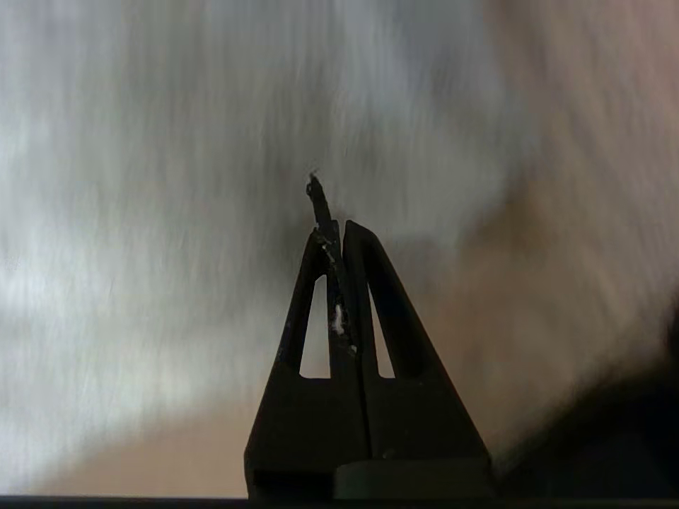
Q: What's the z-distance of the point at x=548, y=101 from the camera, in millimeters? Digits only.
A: 192
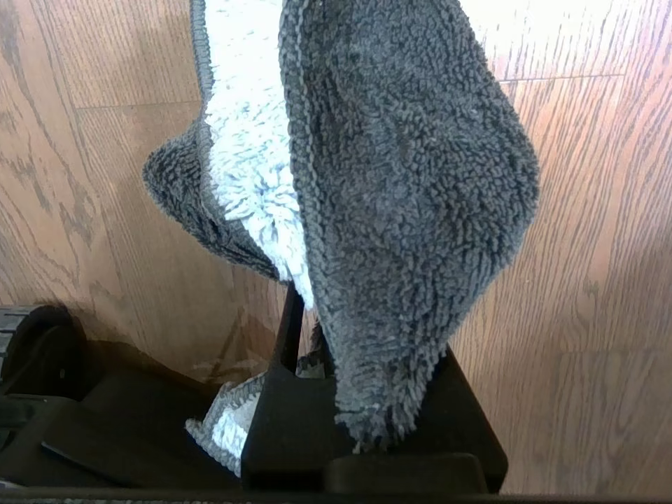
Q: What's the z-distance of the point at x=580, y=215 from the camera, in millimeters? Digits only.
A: 475
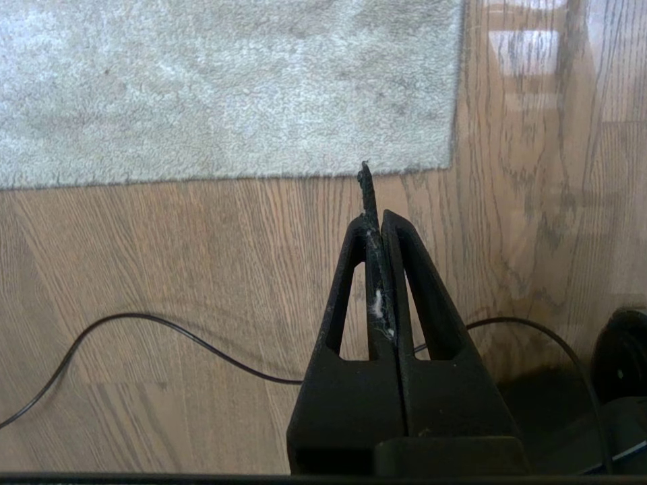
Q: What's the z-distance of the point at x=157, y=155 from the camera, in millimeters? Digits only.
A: 461
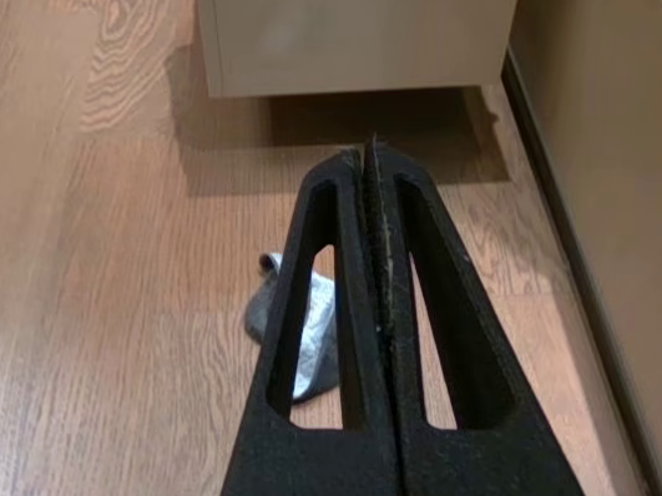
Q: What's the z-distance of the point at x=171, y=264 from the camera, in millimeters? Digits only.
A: 983
